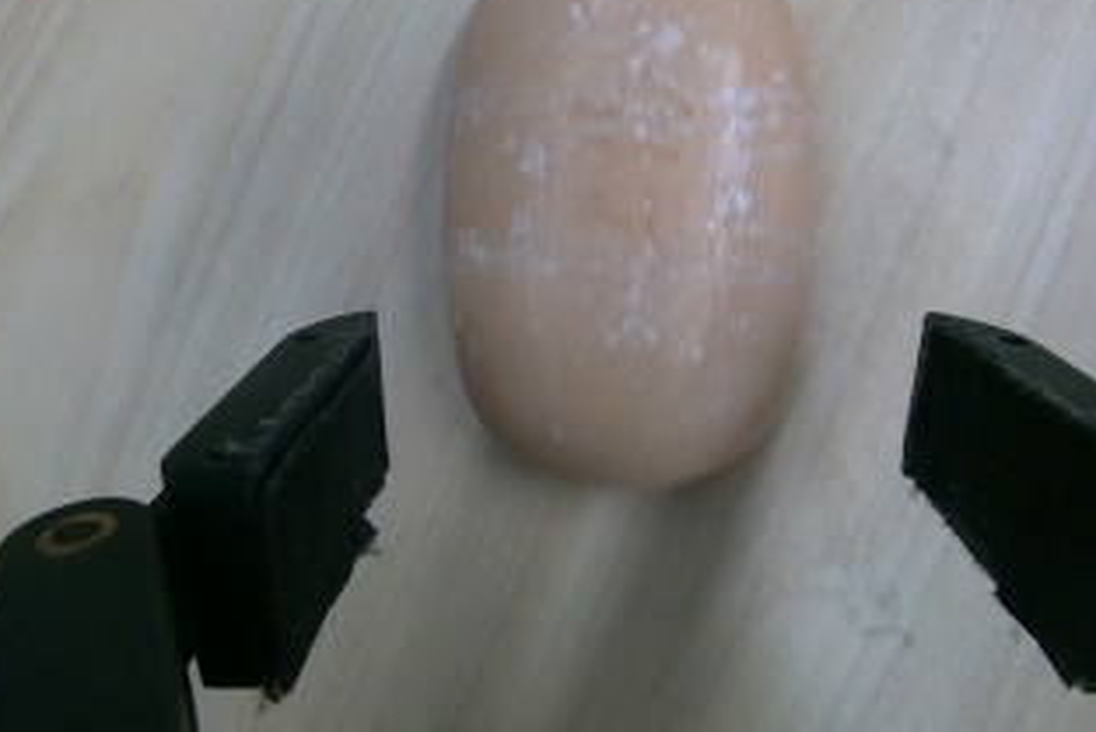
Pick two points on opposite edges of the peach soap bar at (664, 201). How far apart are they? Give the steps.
True size ≈ 5.7 cm
Edges: (447, 189), (814, 210)
Apparent size = √((814 - 447)² + (210 - 189)²) = 368 px
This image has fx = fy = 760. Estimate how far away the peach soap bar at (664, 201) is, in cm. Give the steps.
Distance from the camera = focal length · true size / apparent size = 760 · 5.7 / 368 = 11.8 cm
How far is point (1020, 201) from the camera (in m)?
0.136
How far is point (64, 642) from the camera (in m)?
0.052
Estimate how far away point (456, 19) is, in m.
0.141
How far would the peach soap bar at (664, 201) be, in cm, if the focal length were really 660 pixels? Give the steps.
Distance from the camera = focal length · true size / apparent size = 660 · 5.7 / 368 = 10.2 cm
